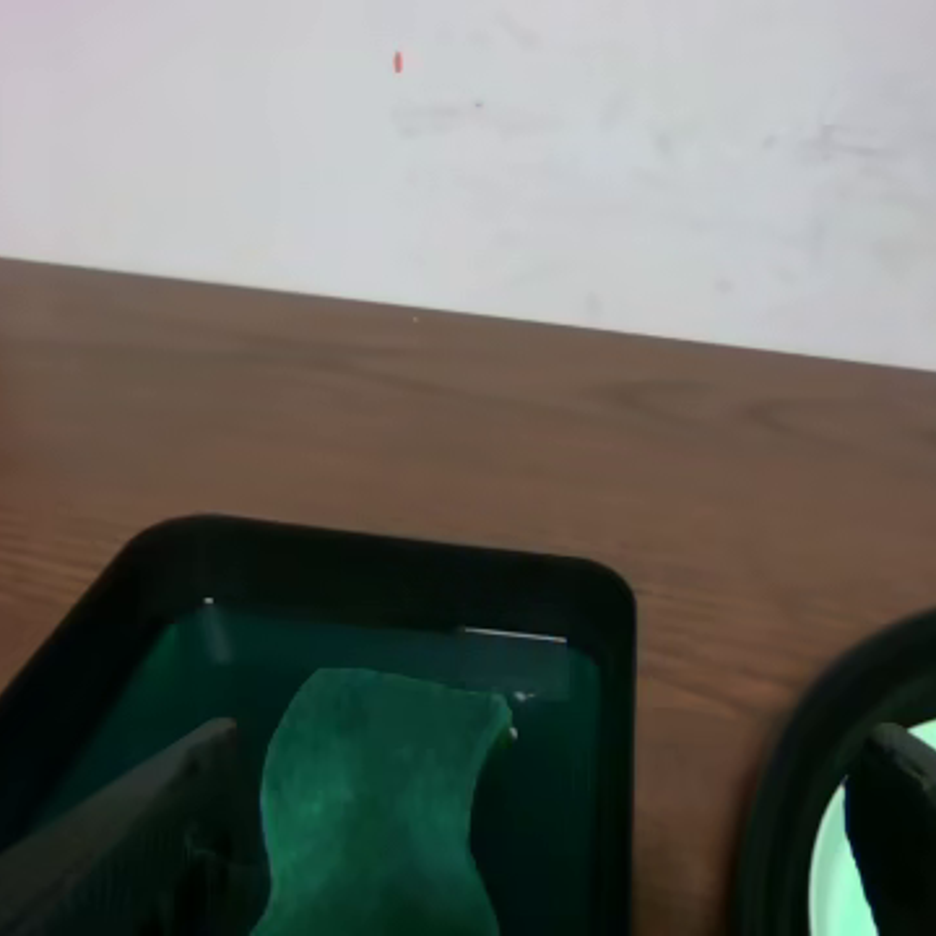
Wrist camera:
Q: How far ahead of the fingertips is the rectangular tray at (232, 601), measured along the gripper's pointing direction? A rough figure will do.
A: 20 cm.
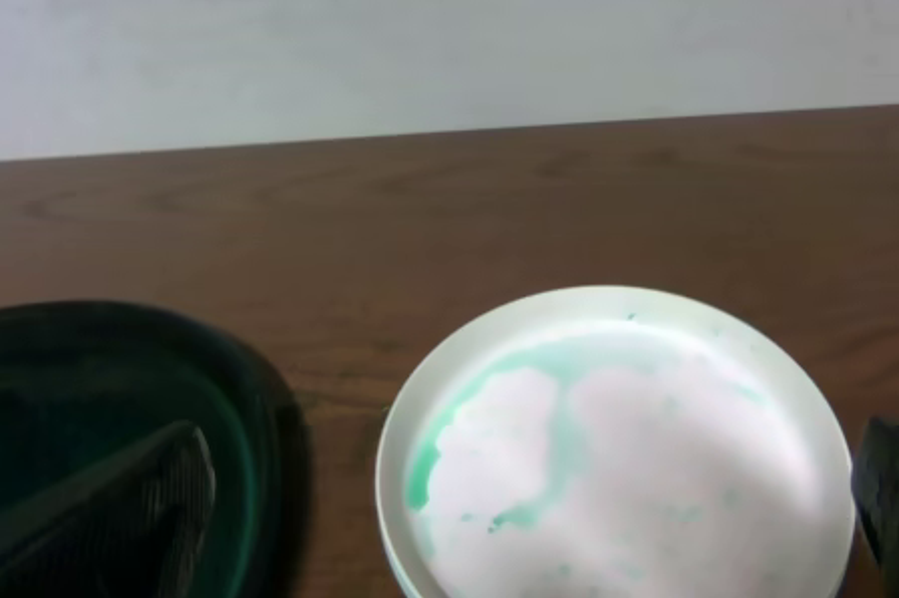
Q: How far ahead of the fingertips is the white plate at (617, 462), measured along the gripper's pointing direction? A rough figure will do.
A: 14 cm.
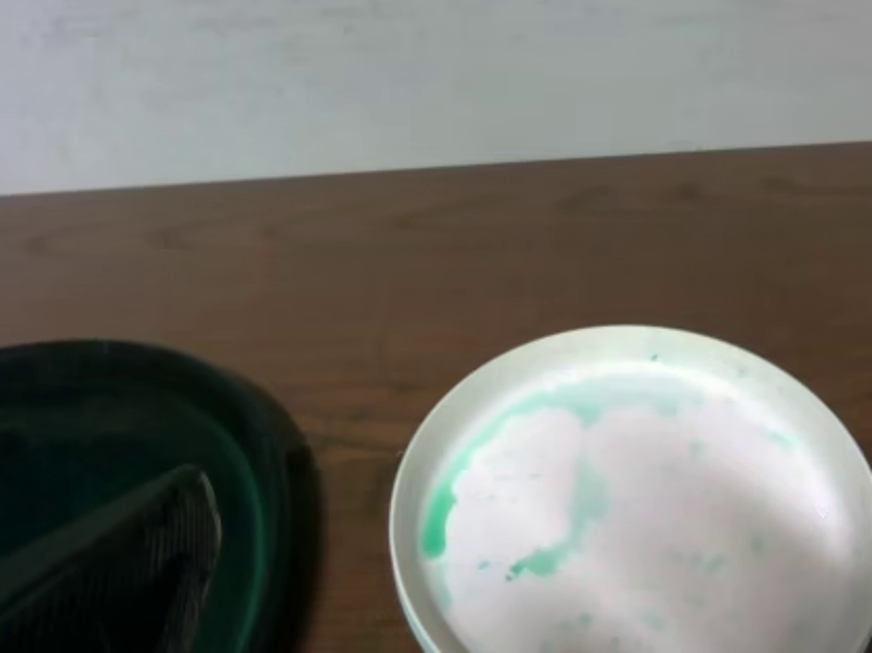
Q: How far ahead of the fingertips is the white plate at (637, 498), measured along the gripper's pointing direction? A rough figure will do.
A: 15 cm.
